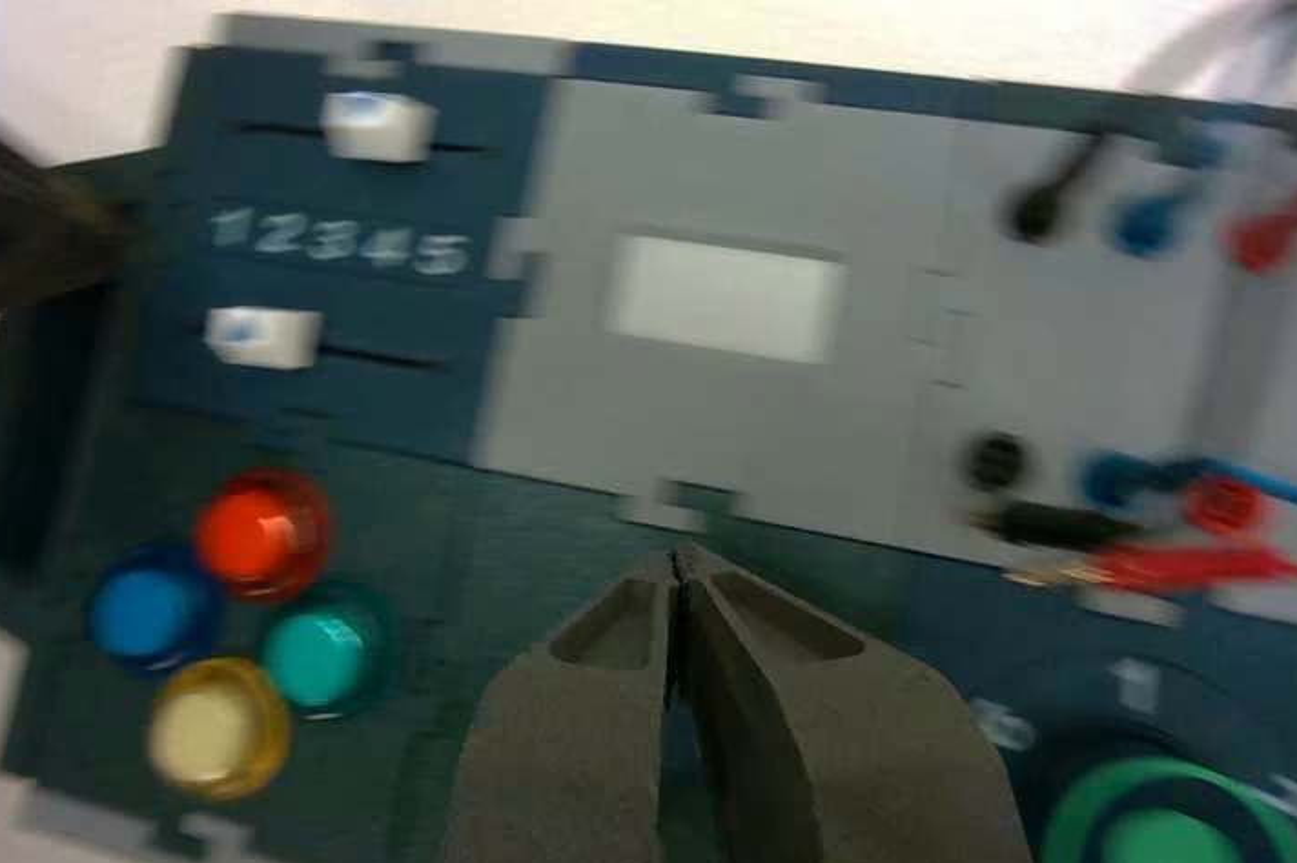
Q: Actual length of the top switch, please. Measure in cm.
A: 2.5
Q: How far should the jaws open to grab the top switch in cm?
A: 1.5
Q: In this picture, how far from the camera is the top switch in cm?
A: 18.1
